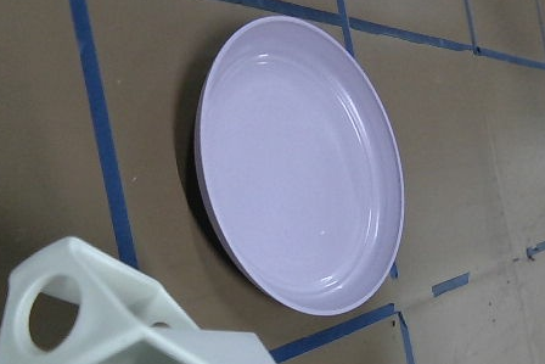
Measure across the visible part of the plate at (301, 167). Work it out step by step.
Real span ≈ 19.4 cm
Opposite edges: (261, 20), (334, 313)
Apparent span = sqrt((334 - 261)^2 + (313 - 20)^2) = 302 px
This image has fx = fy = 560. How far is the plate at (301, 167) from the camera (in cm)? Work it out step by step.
Distance = focal length * real span / apparent span = 560 * 19.4 / 302 = 36.0 cm
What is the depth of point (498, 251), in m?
0.607
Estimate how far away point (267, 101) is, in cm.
37.5
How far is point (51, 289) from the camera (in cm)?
19.8
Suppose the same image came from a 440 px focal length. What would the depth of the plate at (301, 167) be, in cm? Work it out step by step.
Distance = focal length * real span / apparent span = 440 * 19.4 / 302 = 28.3 cm
